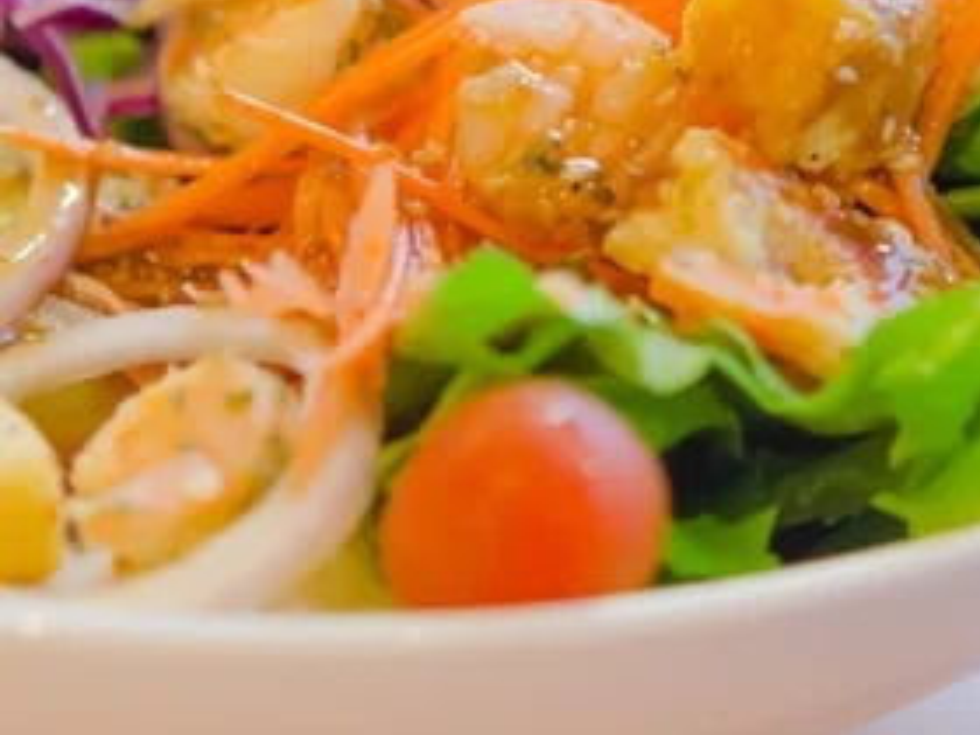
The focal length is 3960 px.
- What is the Euclidean distance between the cherry tomato at 526,502 and the curly lettuce at 869,421? (in cm) Just the number.
= 4
